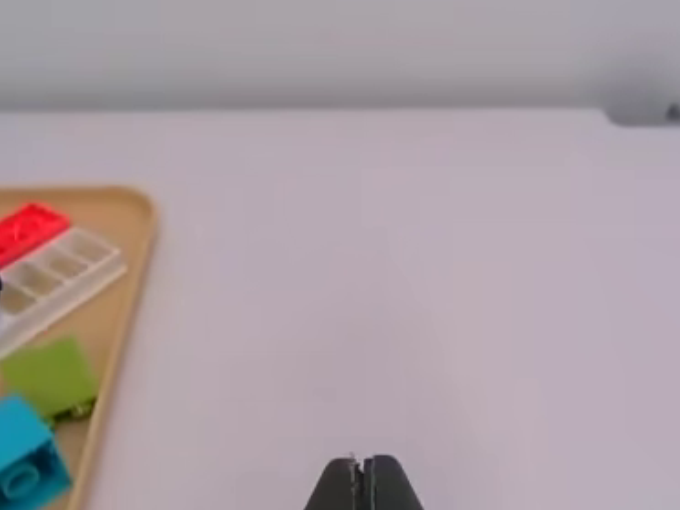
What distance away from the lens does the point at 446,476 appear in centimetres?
29.0

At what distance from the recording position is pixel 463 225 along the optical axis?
16.68 inches

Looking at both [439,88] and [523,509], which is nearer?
[523,509]

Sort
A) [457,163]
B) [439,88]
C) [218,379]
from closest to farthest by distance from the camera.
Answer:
[218,379], [457,163], [439,88]

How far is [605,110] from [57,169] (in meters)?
0.400

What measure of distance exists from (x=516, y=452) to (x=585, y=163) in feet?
0.812

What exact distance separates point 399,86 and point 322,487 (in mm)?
515

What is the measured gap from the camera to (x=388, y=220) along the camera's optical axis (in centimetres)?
42.7

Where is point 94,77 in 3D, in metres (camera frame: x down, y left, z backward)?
(-0.139, 0.192, -0.558)

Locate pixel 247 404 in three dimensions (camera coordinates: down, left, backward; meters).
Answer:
(0.066, 0.041, -0.318)

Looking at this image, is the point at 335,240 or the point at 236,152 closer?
the point at 335,240

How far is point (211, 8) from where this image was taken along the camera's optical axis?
527mm

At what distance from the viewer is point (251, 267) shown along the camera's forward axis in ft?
1.286

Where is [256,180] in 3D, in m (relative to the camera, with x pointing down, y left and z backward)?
(-0.049, 0.053, -0.463)

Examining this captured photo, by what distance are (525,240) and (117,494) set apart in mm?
255

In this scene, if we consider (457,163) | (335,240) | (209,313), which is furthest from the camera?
(457,163)

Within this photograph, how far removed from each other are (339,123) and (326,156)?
0.047m

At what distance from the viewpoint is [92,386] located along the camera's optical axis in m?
0.306

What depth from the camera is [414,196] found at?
0.447m

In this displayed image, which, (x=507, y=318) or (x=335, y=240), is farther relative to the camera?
(x=335, y=240)

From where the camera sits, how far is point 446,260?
1.306 feet

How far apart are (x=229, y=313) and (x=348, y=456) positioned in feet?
0.341

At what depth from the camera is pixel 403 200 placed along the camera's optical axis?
1.454ft
